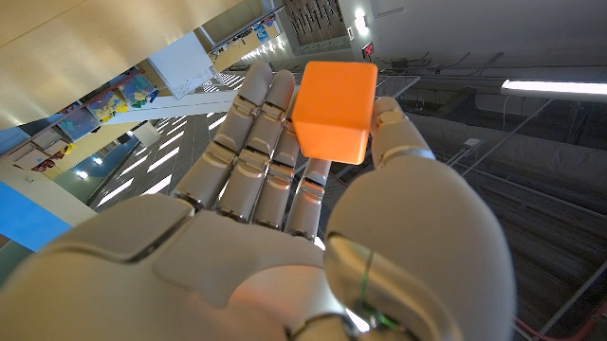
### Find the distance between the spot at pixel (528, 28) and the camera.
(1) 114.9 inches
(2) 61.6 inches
1

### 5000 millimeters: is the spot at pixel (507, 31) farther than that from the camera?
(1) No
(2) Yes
1

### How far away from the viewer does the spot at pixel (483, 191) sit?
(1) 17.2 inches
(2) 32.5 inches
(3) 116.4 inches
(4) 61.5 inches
3

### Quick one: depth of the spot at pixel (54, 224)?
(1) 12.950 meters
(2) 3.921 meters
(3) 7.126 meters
2

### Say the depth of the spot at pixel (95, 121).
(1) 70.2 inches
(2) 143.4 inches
2

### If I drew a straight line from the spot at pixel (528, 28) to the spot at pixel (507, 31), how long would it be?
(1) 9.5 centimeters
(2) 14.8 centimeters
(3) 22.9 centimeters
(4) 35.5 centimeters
3

